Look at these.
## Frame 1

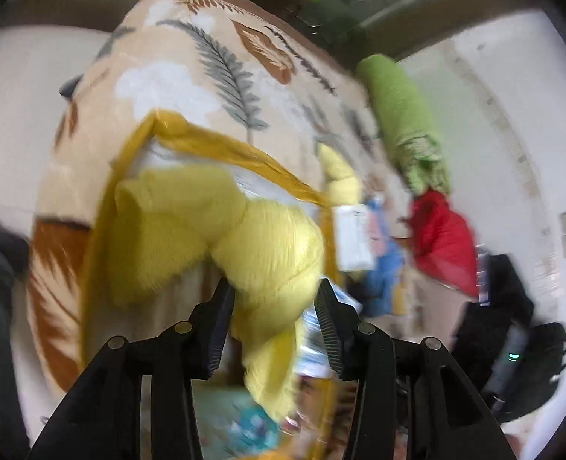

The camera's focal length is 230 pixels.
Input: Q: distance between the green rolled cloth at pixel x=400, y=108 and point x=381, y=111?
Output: 6 centimeters
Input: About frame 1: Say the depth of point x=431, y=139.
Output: 45 centimeters
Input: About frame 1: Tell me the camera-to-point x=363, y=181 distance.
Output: 41 centimeters
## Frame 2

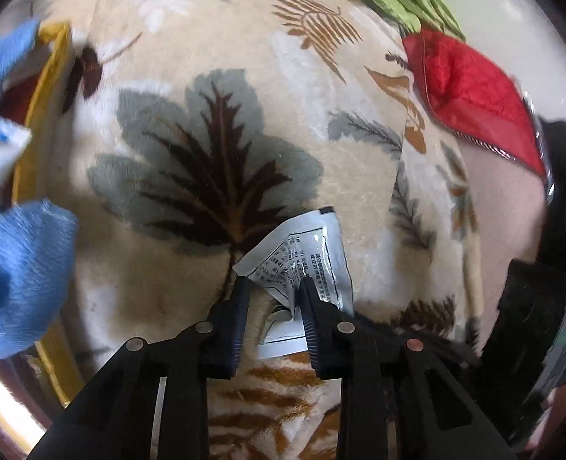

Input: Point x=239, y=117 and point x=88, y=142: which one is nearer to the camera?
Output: point x=88, y=142
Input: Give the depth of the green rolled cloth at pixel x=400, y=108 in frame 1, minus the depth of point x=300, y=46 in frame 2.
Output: 33 centimeters
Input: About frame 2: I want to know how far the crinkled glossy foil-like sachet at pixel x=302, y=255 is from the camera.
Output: 12 centimeters
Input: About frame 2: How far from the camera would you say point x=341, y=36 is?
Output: 21 centimeters
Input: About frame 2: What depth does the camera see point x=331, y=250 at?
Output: 13 centimeters
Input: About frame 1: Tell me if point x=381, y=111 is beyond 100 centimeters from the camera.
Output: no
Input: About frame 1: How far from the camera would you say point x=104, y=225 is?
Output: 8 centimeters
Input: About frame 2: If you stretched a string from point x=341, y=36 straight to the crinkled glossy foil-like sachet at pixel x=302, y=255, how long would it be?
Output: 28 centimeters
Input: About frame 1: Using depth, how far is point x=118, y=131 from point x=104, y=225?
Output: 10 centimeters
